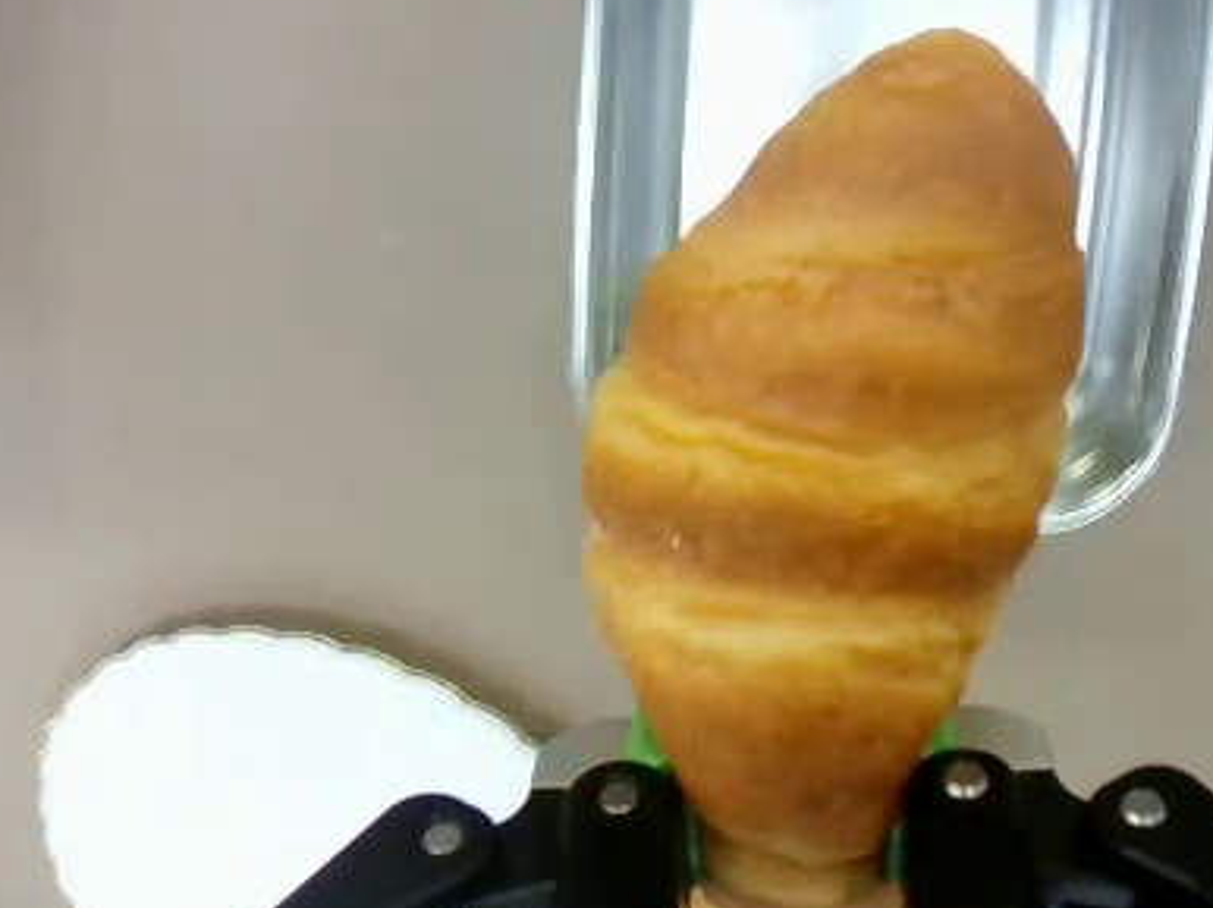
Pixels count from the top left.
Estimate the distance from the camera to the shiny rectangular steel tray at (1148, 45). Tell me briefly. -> I'd estimate 0.240 metres.
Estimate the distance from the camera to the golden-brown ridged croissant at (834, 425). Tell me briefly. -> I'd estimate 0.107 metres.
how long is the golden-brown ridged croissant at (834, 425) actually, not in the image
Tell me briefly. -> It's about 0.087 metres long.
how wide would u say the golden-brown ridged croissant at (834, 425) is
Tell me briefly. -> I'd put it at 0.047 metres.
